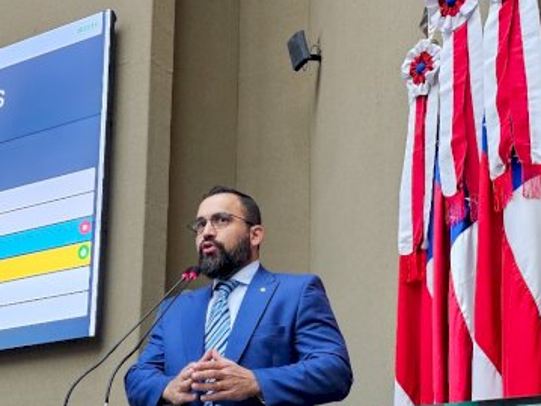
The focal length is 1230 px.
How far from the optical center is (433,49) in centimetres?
344

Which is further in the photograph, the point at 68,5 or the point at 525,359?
the point at 68,5

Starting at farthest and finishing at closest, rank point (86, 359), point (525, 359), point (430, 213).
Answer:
1. point (86, 359)
2. point (430, 213)
3. point (525, 359)

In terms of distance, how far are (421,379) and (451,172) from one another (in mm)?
580

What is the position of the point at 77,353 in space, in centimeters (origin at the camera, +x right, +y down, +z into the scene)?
(-74, 58, 468)

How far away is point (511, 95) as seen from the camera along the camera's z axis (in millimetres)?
2753

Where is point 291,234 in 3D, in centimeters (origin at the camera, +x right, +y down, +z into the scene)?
(9, 13, 511)

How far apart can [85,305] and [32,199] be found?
567mm

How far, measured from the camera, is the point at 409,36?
3881 millimetres

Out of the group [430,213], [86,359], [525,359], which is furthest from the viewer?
[86,359]

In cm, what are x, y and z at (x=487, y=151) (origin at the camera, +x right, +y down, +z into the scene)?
(50, -12, 287)

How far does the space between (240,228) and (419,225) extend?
628 mm

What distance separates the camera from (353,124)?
4.43m

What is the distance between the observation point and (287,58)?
5.33 meters

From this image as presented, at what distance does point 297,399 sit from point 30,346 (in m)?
2.56

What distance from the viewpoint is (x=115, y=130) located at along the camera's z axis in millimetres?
4847

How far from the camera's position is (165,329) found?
113 inches

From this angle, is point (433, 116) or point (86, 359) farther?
point (86, 359)

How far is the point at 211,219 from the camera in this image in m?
2.98

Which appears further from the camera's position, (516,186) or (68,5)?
(68,5)

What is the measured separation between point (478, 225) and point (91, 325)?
81.1 inches

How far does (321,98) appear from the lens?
4.94 meters

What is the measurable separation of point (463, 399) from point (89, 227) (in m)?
2.18
